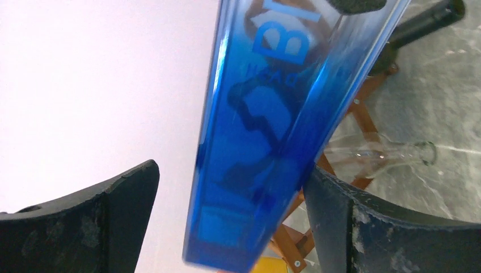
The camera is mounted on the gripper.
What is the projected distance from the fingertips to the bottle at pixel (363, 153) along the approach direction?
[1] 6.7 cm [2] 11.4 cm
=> 2
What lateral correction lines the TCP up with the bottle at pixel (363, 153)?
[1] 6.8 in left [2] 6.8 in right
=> 2
